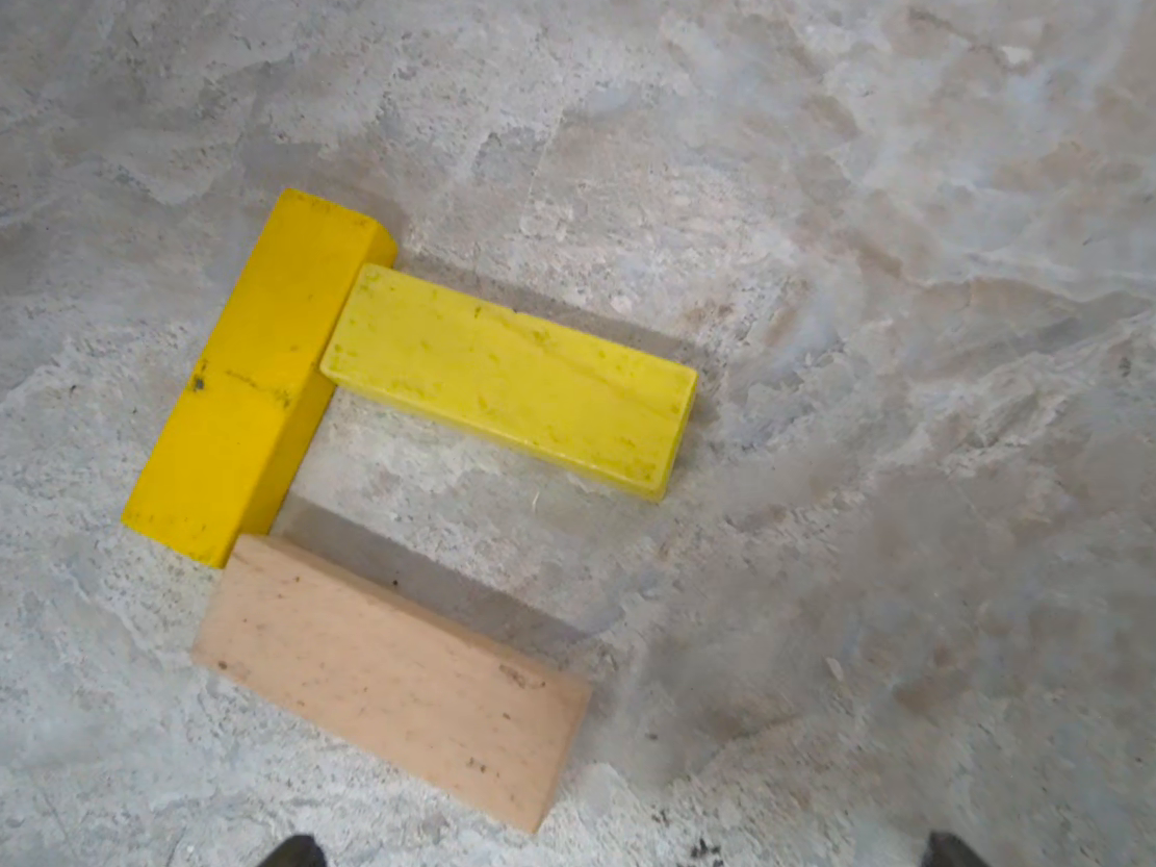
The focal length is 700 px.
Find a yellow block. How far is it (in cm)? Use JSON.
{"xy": [589, 404], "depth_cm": 16.8}
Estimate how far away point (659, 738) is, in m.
0.17
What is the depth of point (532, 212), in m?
0.20
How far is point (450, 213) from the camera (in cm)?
19.9
